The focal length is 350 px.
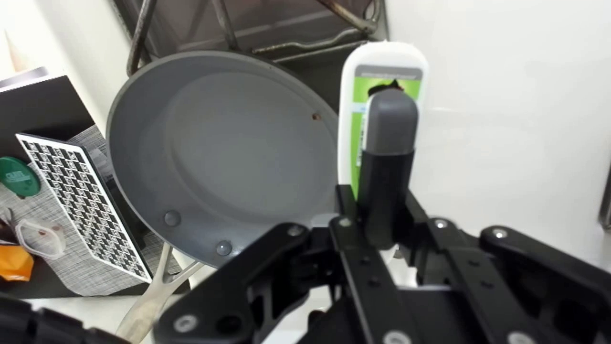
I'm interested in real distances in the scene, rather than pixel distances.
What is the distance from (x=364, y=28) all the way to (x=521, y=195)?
21.9 centimetres

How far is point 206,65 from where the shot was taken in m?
0.238

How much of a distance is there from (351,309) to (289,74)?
16.7cm

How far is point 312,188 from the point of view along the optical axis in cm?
32.1

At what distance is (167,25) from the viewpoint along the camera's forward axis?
30.2 cm

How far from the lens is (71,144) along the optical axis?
1.752 ft

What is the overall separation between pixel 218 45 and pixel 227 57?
107 millimetres

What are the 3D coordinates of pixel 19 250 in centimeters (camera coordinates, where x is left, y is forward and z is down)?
(63.7, 77.4, 17.1)

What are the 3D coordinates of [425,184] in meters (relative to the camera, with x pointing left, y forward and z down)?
(-0.114, 0.339, 0.011)

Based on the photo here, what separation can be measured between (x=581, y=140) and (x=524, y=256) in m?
0.248

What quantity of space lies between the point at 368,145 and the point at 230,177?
8.94 inches

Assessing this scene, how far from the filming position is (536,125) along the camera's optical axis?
29.0 cm

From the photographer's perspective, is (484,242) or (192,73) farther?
(192,73)

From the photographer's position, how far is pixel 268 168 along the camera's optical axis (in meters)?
0.325

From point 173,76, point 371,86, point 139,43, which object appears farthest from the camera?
point 139,43

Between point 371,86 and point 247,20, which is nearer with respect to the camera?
point 371,86

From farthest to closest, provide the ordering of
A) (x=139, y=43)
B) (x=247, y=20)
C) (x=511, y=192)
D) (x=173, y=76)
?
(x=511, y=192), (x=247, y=20), (x=139, y=43), (x=173, y=76)

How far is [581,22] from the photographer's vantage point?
0.245 m

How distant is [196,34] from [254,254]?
0.261m

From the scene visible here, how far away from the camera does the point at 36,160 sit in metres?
0.632

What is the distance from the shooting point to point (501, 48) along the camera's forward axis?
262 millimetres

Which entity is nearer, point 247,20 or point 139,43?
point 139,43

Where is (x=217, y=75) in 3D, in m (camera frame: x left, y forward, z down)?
(0.067, 0.260, -0.073)
